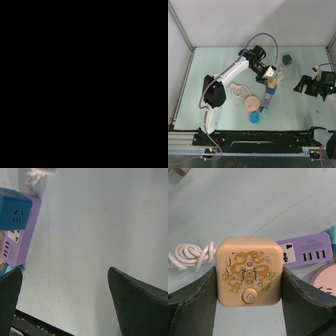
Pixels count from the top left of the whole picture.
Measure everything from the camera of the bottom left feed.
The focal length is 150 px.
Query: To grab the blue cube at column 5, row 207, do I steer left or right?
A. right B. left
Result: B
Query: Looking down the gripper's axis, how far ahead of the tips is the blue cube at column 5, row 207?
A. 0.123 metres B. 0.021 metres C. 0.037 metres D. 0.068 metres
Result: A
